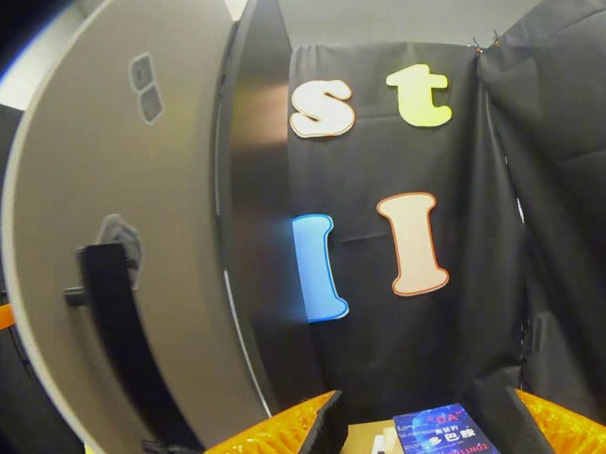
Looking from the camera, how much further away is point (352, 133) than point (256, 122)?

around 45.8 centimeters

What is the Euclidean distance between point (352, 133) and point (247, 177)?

around 58.4 centimeters

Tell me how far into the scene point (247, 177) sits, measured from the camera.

around 39.0 centimeters

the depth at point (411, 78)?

around 90.1 centimeters

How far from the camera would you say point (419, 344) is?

around 80.1 centimeters

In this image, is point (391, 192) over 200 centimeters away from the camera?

no

